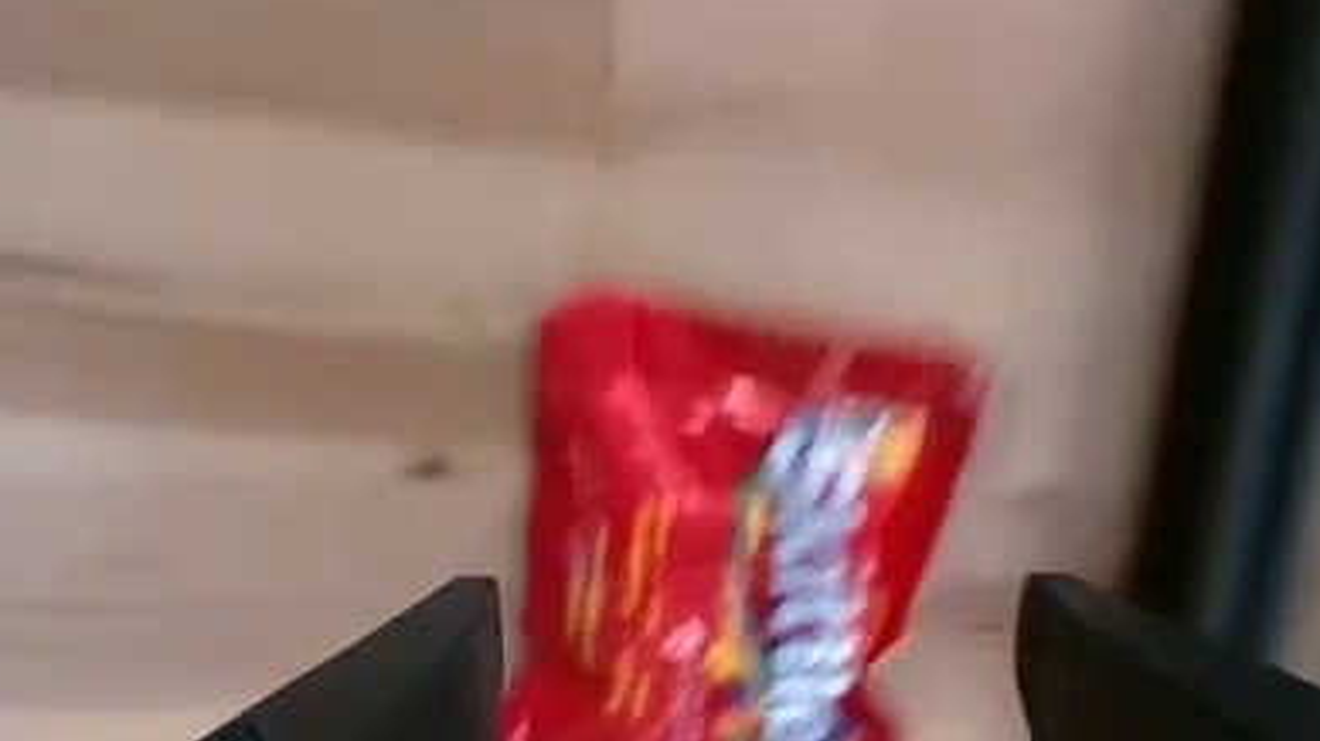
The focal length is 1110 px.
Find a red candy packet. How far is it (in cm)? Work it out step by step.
Position in the image: (753, 450)
Edges: (528, 550), (903, 618)
Apparent size = sqrt((903 - 528)^2 + (618 - 550)^2) = 381 px
True size: about 6.1 cm
Distance = focal length * true size / apparent size = 1110 * 6.1 / 381 = 17.8 cm
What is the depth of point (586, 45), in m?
0.16
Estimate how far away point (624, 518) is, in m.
0.17
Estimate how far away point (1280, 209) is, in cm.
17.8
